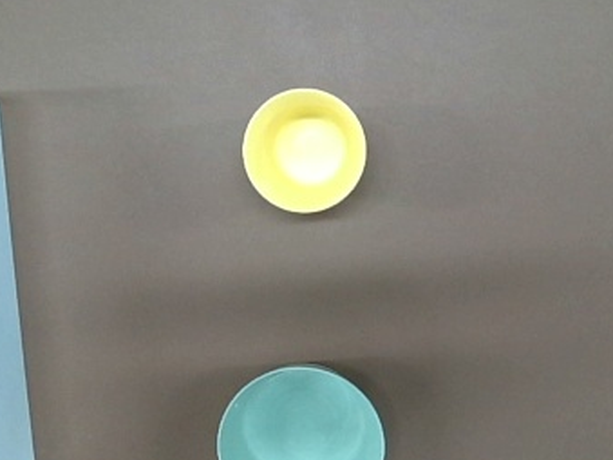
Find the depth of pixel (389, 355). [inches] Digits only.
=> 21.2
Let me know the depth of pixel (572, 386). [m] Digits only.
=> 0.536
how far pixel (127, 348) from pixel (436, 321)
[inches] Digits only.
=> 9.4
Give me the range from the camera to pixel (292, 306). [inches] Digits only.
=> 21.1
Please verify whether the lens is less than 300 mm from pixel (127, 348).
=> Nope
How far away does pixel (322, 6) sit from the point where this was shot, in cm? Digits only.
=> 50.6
